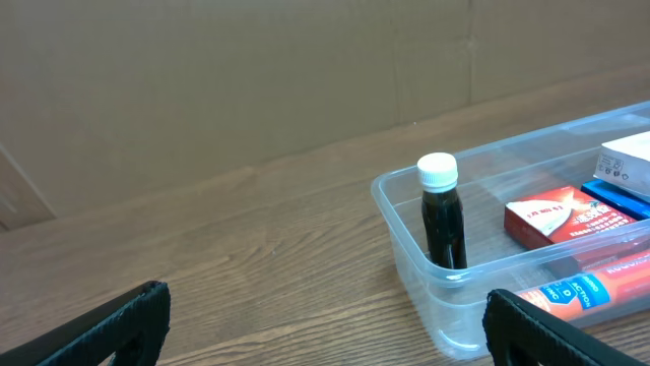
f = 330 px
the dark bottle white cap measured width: 2.9 cm
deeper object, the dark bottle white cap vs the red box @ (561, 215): The red box
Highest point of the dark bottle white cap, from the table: 11.7 cm
